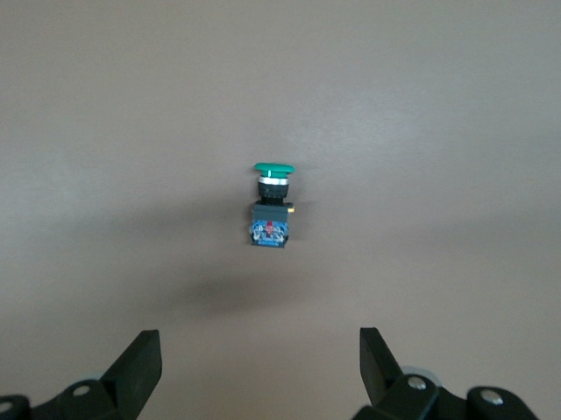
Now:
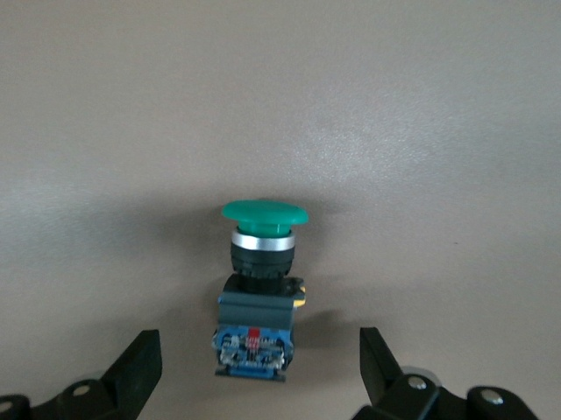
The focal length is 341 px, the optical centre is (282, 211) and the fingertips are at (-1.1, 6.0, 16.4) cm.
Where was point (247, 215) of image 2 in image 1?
[266, 168]
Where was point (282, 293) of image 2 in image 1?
[283, 205]
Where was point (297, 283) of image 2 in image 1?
[290, 204]
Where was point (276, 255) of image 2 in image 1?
[280, 187]
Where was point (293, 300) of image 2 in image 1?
[288, 208]
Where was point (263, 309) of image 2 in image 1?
[274, 212]
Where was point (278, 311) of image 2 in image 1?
[281, 213]
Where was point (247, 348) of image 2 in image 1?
[266, 231]
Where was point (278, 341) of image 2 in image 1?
[281, 228]
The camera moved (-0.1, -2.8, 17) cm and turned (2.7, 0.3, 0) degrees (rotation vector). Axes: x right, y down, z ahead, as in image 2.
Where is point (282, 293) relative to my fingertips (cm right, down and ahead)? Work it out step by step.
Same point in image 1: (283, 205)
Lens distortion: small
With the camera's turn undone = (283, 205) rotated by (-2.7, -0.3, 0) degrees = (281, 221)
Disparity in y = 221 - 293 = -72 px
Pixels from centre = 221 - 211 = 10 px
Depth = (focal length * move down - pixels from centre * move ahead) / disparity = (341 * (-2.8) - 10 * 17) / (-72) = (-954.8 - 170) / (-72) = -1124.8 / (-72) = 15.6 cm
Right of the camera = (x - centre x) * depth / focal length = (282 - 282) * 15.6 / 341 = 0.0 cm
Down from the camera = (y - centre y) * depth / focal length = (293 - 211) * 15.6 / 341 = 3.8 cm
From the fingertips = (right, down, depth) - fingertips = (0.0, 3.8, 15.6) - (-1.1, 6.0, 16.4) = (1.1, -2.2, -0.8) cm
Between the fingers? no
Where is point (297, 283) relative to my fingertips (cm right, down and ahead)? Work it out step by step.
Same point in image 1: (290, 204)
Lens distortion: small
With the camera's turn undone = (290, 204) rotated by (-2.7, -0.3, 0) degrees = (288, 220)
Disparity in y = 220 - 283 = -63 px
Pixels from centre = 220 - 211 = 9 px
Depth = (focal length * move down - pixels from centre * move ahead) / disparity = (341 * (-2.8) - 9 * 17) / (-63) = (-954.8 - 153) / (-63) = -1107.8 / (-63) = 17.6 cm
Right of the camera = (x - centre x) * depth / focal length = (297 - 282) * 17.6 / 341 = 0.8 cm
Down from the camera = (y - centre y) * depth / focal length = (283 - 211) * 17.6 / 341 = 3.7 cm
From the fingertips = (right, down, depth) - fingertips = (0.8, 3.7, 17.6) - (-1.1, 6.0, 16.4) = (1.9, -2.3, 1.2) cm
Between the fingers? no
